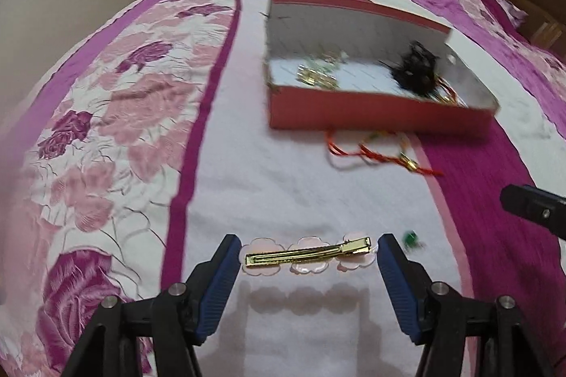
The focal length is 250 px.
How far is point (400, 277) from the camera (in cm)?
8.5
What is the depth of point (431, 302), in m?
0.068
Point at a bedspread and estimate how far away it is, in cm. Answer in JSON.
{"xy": [143, 149], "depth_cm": 19.0}
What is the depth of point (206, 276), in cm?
8.2
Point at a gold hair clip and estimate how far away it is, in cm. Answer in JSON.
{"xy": [361, 246], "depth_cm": 10.8}
